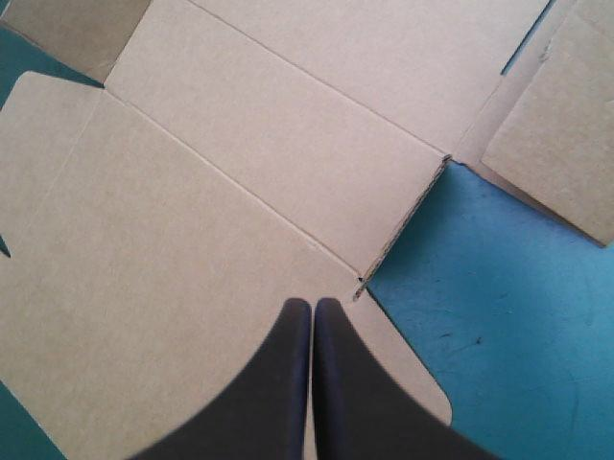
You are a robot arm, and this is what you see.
The actual distance between the point at <329, 195> and the point at <601, 307> is close to 17.7 centimetres.
From the lens, the point at <447, 174> is about 31.0 centimetres away.
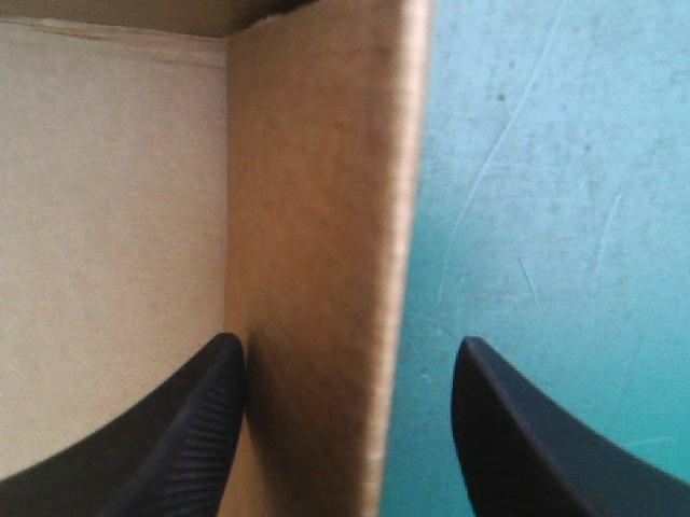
The actual distance between the point at <97, 493> and the point at <490, 304> is close to 13.5 centimetres.
From the lens, the point at <97, 493> is about 6.2 centimetres away.
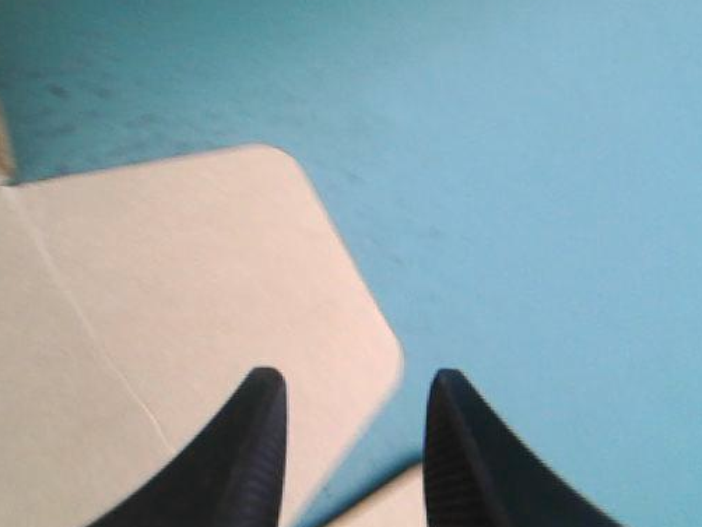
The actual distance between the point at <544, 448> and the point at <343, 66> is close to 19.8 centimetres.
From the lens, the point at <590, 101> is about 33.0 centimetres away.
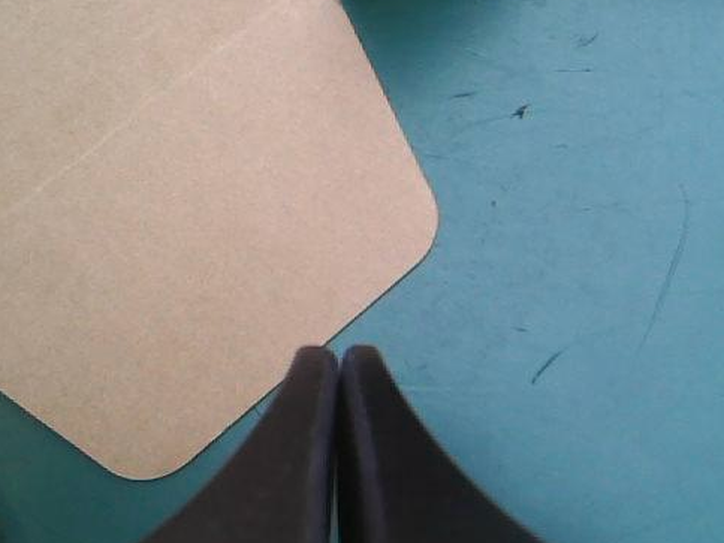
The actual distance between the point at <319, 504> and the point at <100, 287> is close to 16.6 centimetres.
From the lens, the point at <319, 504> is about 7.8 centimetres away.
